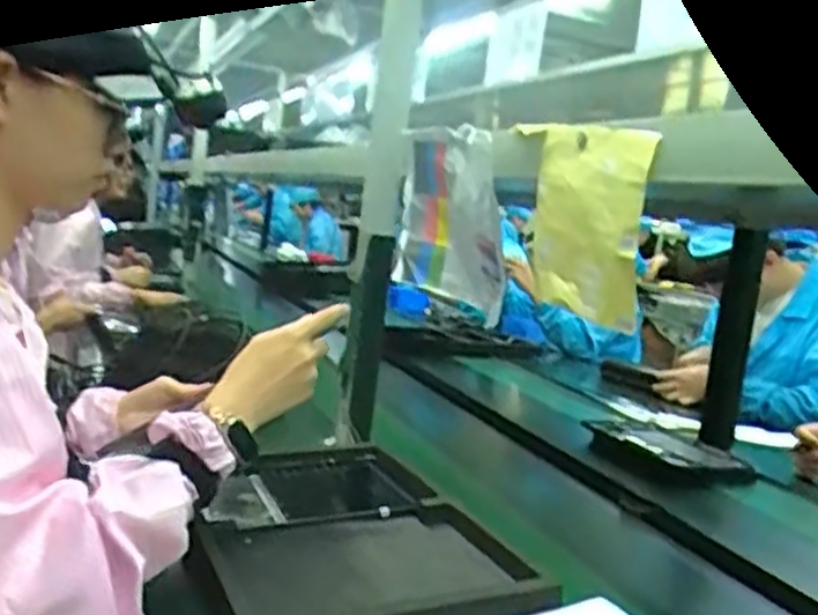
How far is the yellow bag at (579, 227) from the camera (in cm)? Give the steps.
Edge pixels: (594, 124), (596, 325)
Real size ≈ 18.0 cm
Apparent size = sqrt((596 - 594)^2 + (325 - 124)^2) = 201 px
Focal length ≈ 820 px
Depth = focal length * real size / apparent size = 820 * 18.0 / 201 = 73.4 cm
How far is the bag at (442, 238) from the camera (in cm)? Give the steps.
Edge pixels: (470, 124), (445, 296)
Real size ≈ 21.5 cm
Apparent size = sqrt((470 - 445)^2 + (296 - 124)^2) = 174 px
Depth = focal length * real size / apparent size = 820 * 21.5 / 174 = 101.3 cm
